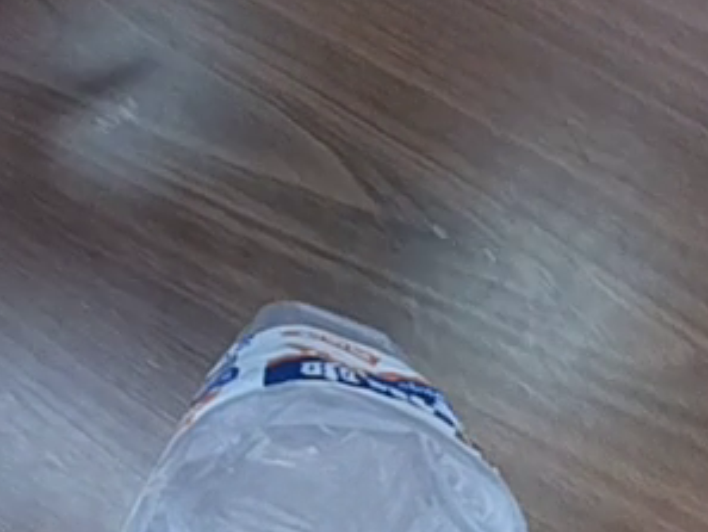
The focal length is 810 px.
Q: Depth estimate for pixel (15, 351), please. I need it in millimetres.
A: 354 millimetres
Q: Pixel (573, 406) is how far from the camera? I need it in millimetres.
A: 325 millimetres
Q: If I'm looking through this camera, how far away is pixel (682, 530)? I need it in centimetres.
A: 31.4 centimetres
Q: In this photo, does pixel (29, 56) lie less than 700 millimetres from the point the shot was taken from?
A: yes
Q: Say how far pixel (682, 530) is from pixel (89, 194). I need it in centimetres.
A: 30.2 centimetres
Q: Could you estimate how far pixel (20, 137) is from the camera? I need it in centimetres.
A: 36.4 centimetres
